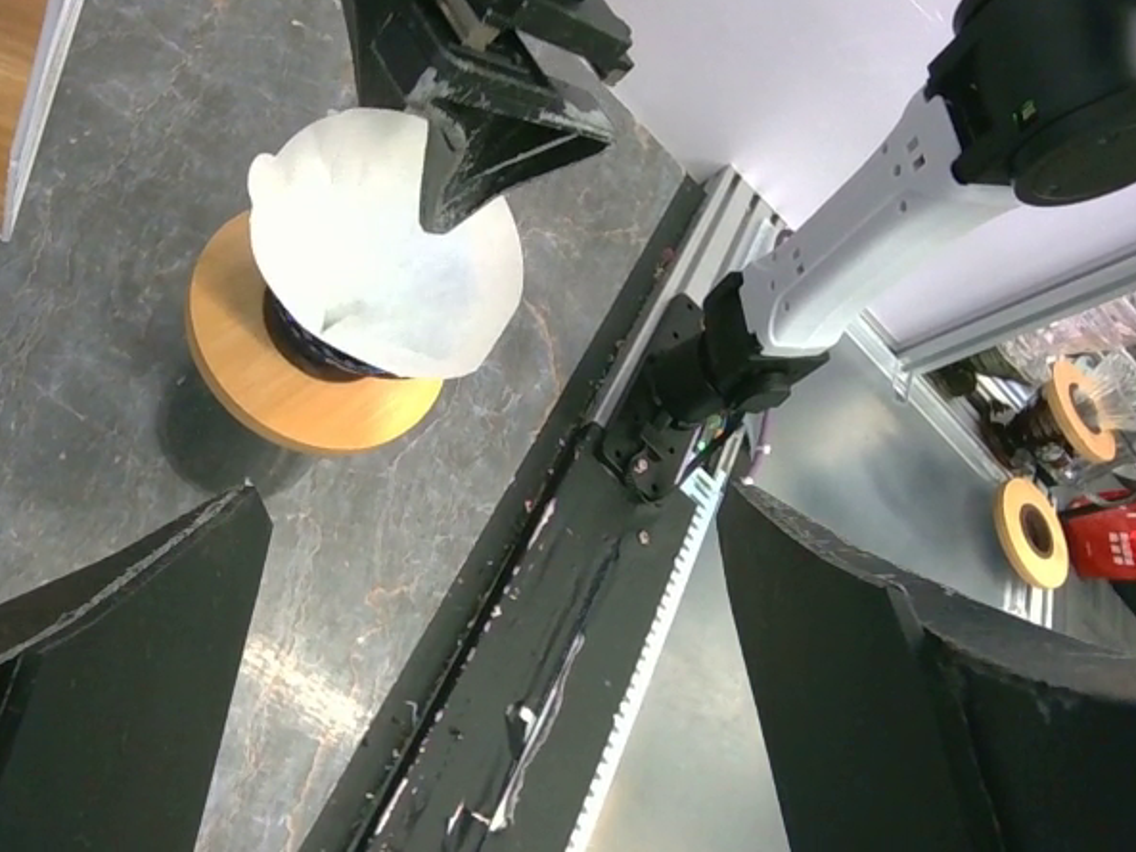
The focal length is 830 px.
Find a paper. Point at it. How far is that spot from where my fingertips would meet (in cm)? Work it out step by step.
Where the fingertips would meet: pixel (490, 498), depth ≈ 14.9 cm
Paper: pixel (399, 291), depth ≈ 31.7 cm
Forward = object depth − fingertip depth = 31.7 − 14.9 = 16.8 cm
Right of the fingertips ≈ -3.7 cm
Down from the fingertips ≈ -5.8 cm
Distance = √(forward² + right² + down²) = √(16.8² + (-3.7)² + (-5.8)²) = 18.2 cm
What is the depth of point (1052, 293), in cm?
79.9
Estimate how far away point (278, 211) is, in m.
0.291
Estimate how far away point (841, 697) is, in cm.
9.7
